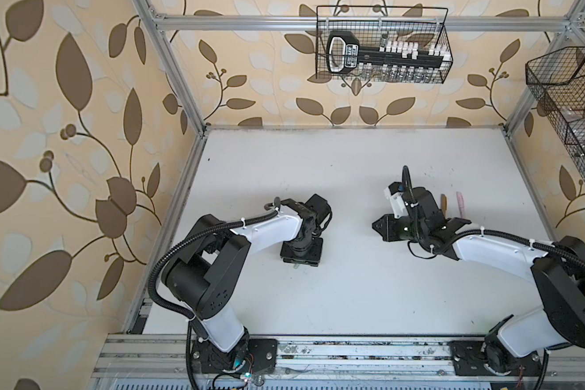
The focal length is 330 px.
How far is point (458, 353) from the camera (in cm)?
73.9
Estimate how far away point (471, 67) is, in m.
1.059
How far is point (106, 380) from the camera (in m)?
0.725
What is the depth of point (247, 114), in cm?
121.2
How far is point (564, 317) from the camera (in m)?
0.450
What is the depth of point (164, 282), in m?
0.484
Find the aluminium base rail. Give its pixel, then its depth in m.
(325, 368), 0.740 m
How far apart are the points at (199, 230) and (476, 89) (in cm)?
99.0
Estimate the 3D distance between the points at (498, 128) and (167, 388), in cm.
127.3
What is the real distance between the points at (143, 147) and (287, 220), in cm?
56.4
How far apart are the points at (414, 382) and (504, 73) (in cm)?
94.1
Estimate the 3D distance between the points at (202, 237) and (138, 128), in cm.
61.5
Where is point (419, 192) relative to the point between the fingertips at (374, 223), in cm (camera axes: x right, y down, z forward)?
7.9, -10.4, -16.6
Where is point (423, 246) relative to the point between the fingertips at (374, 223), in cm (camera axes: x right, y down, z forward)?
7.7, 0.7, -20.5
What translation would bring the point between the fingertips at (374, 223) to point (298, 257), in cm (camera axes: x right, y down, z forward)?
-20.2, 6.4, -9.1
